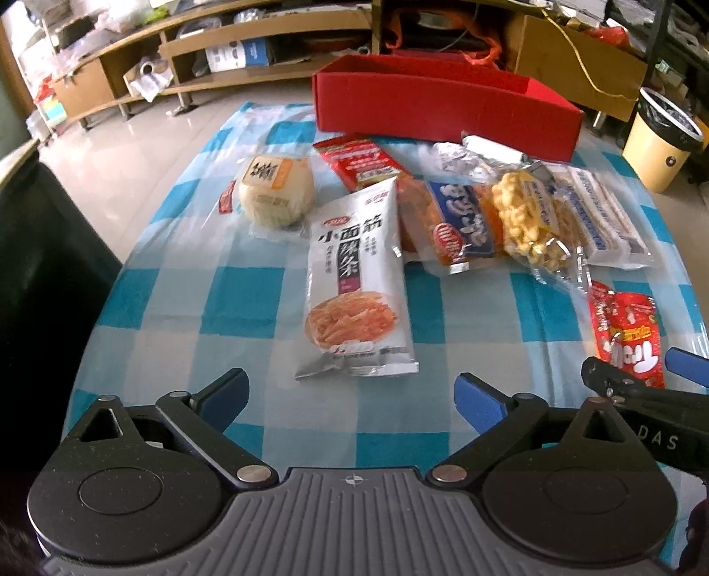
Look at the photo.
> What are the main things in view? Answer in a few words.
Snack packets, checked tablecloth, red box, black gripper, shelves, waste bin
> How far off is the white noodle packet near (355, 284) from whoever took this picture? Measure in meters.
0.193 m
> Are the camera and the surface at (508, 332) more than 0.1 m apart? True or false?
true
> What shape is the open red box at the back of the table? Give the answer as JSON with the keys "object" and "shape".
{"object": "red box", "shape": "rectangular"}
> how about the surface at (360, 436), is it farther than 0.11 m from the camera
True or false?
true
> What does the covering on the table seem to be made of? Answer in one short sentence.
It seems to be made of fabric or a thin, cloth-like plastic.
